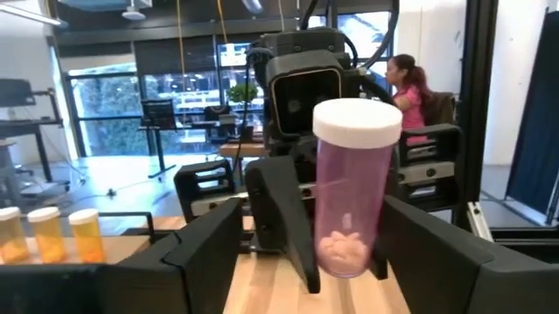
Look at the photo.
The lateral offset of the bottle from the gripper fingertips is 1cm to the right.
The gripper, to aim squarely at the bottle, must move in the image up.
